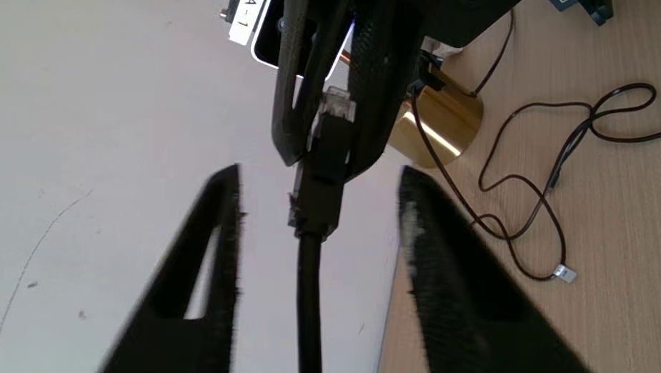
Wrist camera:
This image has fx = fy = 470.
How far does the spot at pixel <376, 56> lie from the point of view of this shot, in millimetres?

138 millimetres.

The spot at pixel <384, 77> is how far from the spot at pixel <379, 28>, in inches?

0.6 inches.

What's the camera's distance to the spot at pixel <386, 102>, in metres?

0.139 metres.

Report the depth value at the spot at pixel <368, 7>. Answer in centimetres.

14.2 centimetres.

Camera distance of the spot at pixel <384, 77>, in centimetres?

14.0 centimetres.

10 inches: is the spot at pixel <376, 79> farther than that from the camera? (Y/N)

N.

